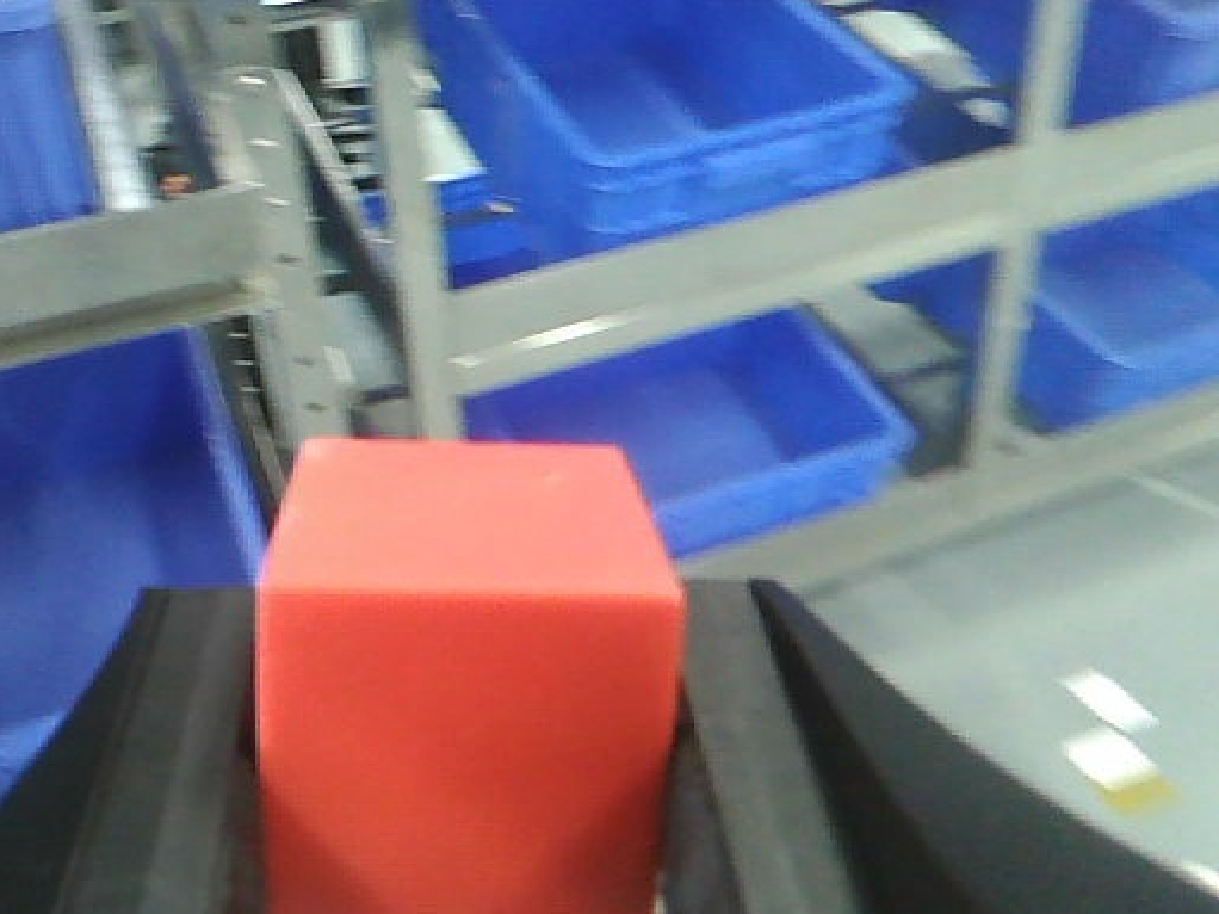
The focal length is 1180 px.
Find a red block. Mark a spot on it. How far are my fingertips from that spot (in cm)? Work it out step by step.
Where the fingertips would meet: pixel (460, 637), depth ≈ 12.0 cm
Red block: pixel (473, 600), depth ≈ 9.0 cm
Forward = object depth - fingertip depth = 9.0 - 12.0 = -3.0 cm
Right of the fingertips ≈ 0.1 cm
Down from the fingertips ≈ -1.0 cm
Distance = sqrt(forward^2 + right^2 + down^2) = sqrt((-3.0)^2 + 0.1^2 + (-1.0)^2) = 3.2 cm
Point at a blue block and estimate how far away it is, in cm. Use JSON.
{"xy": [750, 425], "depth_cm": 153.3}
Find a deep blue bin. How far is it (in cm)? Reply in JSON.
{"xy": [34, 492], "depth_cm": 135.6}
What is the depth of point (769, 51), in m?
1.275
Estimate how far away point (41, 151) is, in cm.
78.6
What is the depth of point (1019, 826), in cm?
7.9
